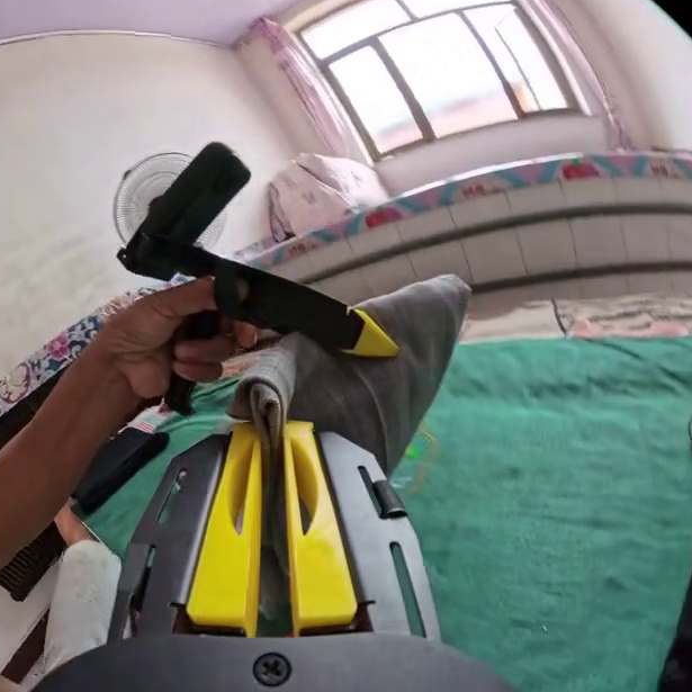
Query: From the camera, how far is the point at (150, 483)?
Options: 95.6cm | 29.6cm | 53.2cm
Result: 95.6cm
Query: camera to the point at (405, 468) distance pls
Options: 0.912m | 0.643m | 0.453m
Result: 0.643m
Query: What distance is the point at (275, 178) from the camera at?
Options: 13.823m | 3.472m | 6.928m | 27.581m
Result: 3.472m
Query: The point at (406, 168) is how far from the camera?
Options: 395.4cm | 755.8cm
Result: 395.4cm
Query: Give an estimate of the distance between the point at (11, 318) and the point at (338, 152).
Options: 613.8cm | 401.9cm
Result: 401.9cm
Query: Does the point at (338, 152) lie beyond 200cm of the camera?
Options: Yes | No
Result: Yes
